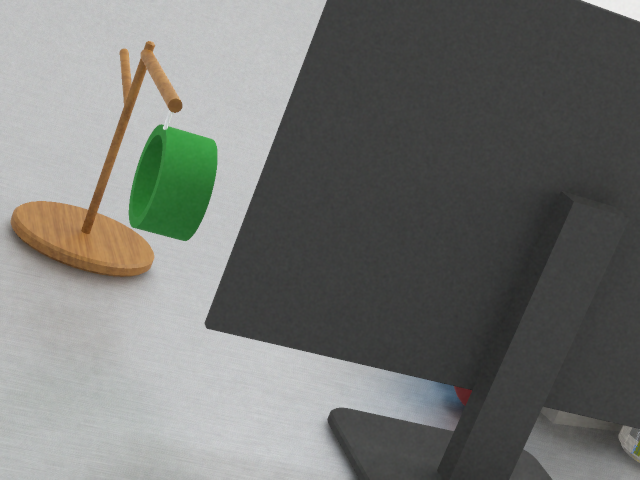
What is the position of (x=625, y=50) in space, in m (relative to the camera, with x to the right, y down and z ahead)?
(0.244, -0.151, 1.165)

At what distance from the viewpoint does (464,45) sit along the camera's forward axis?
1125 millimetres

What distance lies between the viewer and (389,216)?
1.17 meters

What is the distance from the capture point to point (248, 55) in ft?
9.08

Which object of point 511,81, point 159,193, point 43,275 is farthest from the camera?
point 43,275

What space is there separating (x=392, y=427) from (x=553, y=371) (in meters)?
0.17

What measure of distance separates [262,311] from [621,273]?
315 millimetres

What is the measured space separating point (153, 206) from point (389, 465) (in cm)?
30.0

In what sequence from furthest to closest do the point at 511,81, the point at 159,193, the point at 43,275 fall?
the point at 43,275 > the point at 159,193 > the point at 511,81

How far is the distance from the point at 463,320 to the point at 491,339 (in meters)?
0.03

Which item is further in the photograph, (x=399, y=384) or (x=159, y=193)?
(x=399, y=384)

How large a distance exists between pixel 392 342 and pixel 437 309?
4.6 centimetres

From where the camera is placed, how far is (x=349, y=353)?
3.951 feet

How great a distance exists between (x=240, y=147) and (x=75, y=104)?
0.25 metres

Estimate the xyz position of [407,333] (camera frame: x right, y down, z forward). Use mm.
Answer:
(73, 78, 1212)

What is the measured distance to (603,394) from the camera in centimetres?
129.3

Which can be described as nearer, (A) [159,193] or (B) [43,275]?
(A) [159,193]

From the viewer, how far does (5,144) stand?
171.1cm

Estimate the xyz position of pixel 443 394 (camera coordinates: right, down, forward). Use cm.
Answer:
(12.5, 15.6, 148.0)

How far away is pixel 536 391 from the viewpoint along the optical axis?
1.24 m

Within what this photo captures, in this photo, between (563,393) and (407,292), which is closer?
(407,292)

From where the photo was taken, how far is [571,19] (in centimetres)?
114.2

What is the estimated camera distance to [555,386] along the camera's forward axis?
1275mm
